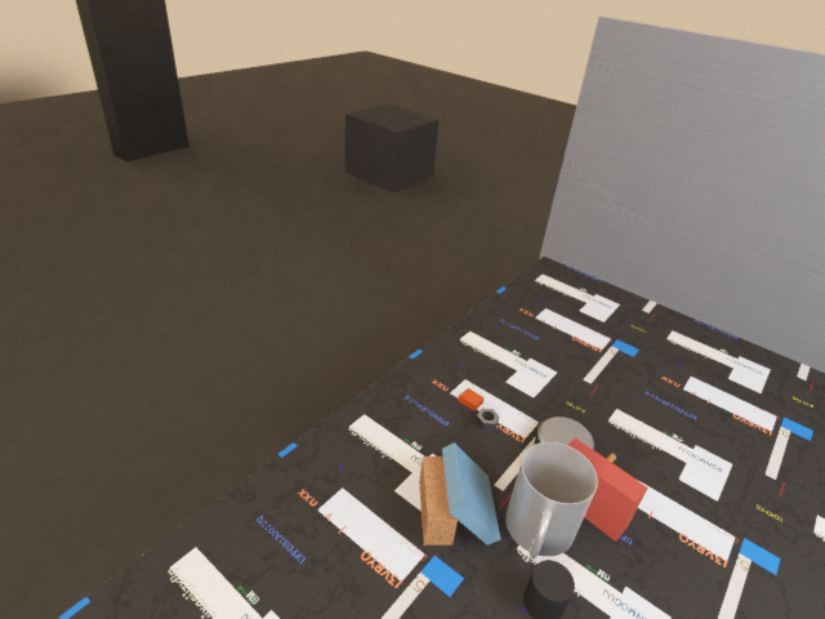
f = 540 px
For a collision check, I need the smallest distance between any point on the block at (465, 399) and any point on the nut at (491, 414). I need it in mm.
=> 13
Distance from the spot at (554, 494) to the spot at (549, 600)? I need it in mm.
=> 177
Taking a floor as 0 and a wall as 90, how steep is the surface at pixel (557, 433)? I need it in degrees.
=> 0
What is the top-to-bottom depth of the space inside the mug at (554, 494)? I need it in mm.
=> 107
